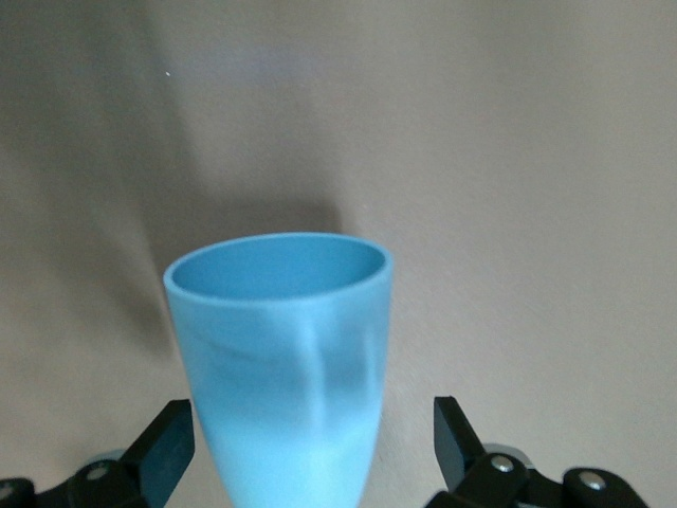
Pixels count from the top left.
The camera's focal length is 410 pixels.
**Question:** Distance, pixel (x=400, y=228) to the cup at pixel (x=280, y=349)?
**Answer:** around 101 mm

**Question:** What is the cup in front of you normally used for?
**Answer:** Holding drinks

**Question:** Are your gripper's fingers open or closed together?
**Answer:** Open

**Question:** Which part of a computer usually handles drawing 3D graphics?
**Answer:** The graphics card (GPU)

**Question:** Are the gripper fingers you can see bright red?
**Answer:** No, they're black

